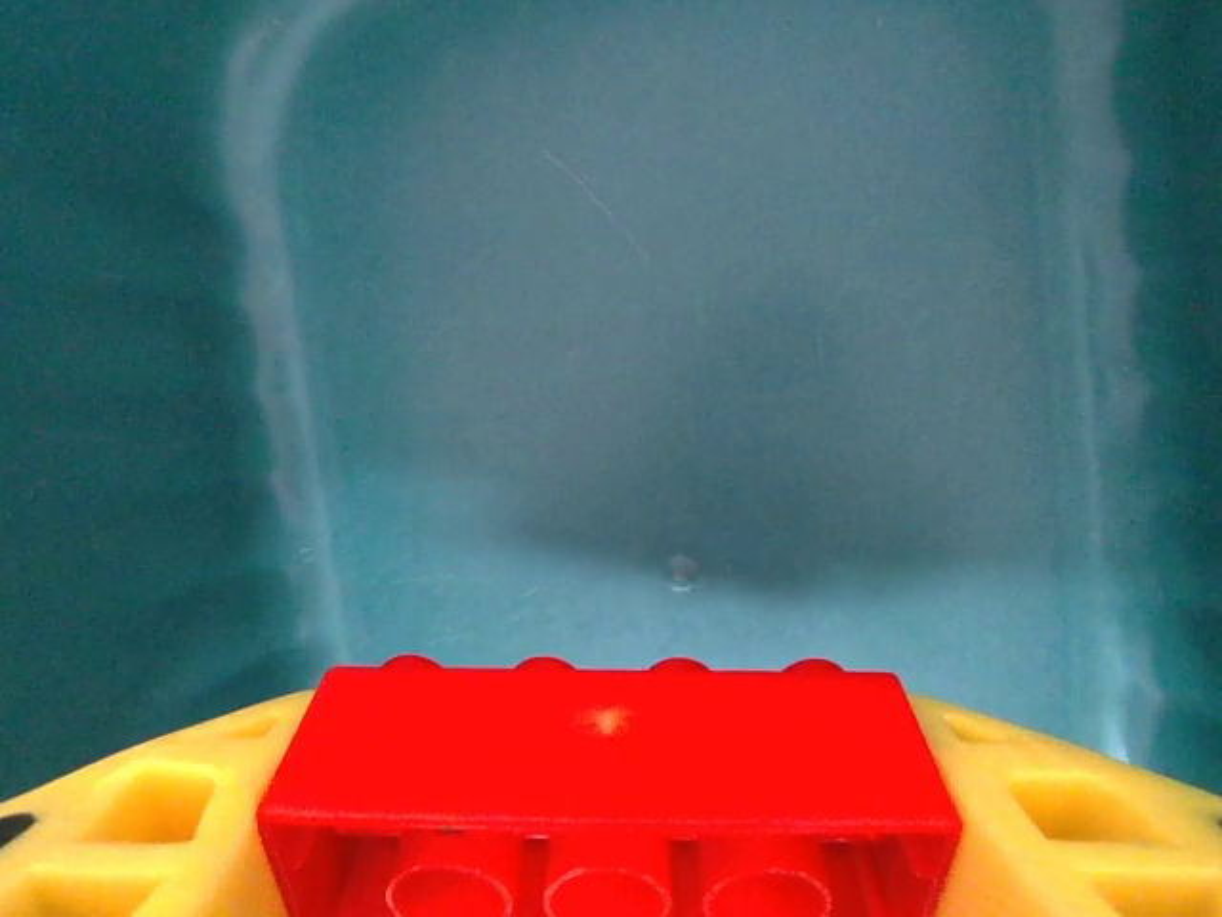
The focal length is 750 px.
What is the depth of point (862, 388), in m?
0.11
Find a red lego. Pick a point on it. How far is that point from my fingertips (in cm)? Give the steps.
Where the fingertips would meet: pixel (621, 733), depth ≈ 9.3 cm
Red lego: pixel (541, 788), depth ≈ 6.4 cm
Forward = object depth - fingertip depth = 6.4 - 9.3 = -2.9 cm
Right of the fingertips ≈ -0.7 cm
Down from the fingertips ≈ -0.6 cm
Total distance = sqrt(forward^2 + right^2 + down^2) = sqrt((-2.9)^2 + (-0.7)^2 + (-0.6)^2) = 3.0 cm
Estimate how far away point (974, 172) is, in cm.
10.7
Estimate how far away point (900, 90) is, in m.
0.11
